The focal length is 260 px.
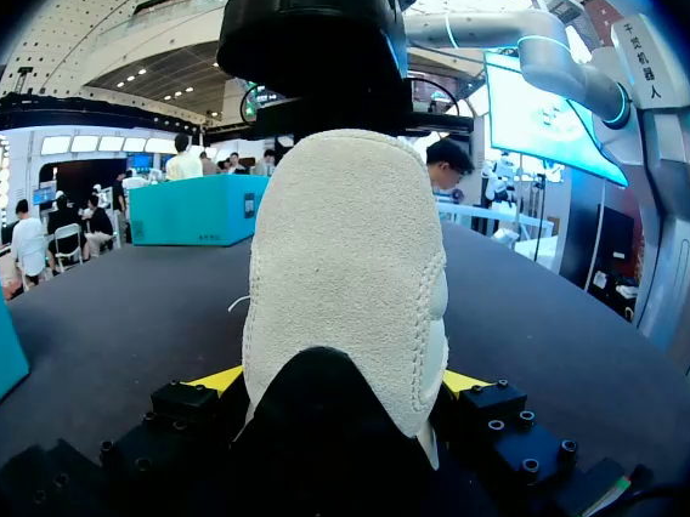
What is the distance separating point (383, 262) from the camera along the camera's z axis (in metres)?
0.071

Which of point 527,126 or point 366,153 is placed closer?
point 366,153

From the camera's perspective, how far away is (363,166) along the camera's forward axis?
7.4 centimetres

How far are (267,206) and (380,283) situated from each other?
43 mm

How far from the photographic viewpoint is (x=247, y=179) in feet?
1.681

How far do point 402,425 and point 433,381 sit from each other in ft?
0.057

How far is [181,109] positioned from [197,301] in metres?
8.521

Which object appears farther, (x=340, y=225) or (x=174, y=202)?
(x=174, y=202)

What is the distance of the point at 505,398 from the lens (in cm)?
6.1

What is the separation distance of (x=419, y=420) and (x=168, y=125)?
8379mm

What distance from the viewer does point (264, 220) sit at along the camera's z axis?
7.8cm

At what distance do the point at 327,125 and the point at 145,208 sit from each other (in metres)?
0.546

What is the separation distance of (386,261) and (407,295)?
11mm

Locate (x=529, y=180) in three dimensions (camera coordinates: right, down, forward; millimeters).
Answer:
(2401, -1061, 2620)

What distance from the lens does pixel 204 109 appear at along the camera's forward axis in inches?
231.35

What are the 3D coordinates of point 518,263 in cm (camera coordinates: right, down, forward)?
(34.9, 0.6, 43.5)

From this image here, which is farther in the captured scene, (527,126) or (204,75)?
(204,75)

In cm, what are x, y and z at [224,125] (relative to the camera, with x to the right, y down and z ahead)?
(-342.2, -387.1, 608.2)

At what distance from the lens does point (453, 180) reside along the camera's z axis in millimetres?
1151

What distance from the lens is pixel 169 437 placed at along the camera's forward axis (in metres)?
0.045

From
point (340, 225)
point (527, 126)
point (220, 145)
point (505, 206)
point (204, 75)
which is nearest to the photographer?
point (340, 225)

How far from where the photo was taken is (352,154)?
75 mm

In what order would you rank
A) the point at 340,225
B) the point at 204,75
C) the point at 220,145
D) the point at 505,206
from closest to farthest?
the point at 340,225 → the point at 505,206 → the point at 204,75 → the point at 220,145
